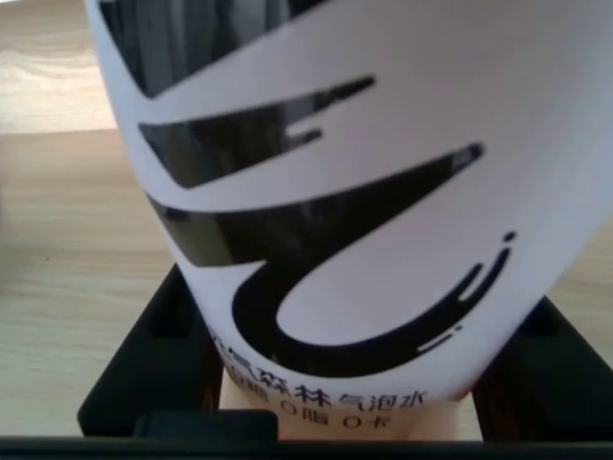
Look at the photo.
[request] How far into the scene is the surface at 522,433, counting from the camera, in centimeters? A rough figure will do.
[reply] Along the camera's viewing axis, the surface at 522,433 is 7 cm out.
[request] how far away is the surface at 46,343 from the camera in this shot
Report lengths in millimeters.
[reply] The surface at 46,343 lies at roughly 250 mm from the camera.
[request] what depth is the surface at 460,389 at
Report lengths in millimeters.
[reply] In camera coordinates, the surface at 460,389 has a depth of 79 mm.
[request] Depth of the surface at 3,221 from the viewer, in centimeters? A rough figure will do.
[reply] The surface at 3,221 is at a depth of 37 cm.
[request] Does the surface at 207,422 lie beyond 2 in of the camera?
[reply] Yes.
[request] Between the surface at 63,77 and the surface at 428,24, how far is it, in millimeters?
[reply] A straight line from the surface at 428,24 to the surface at 63,77 would be 543 mm long.
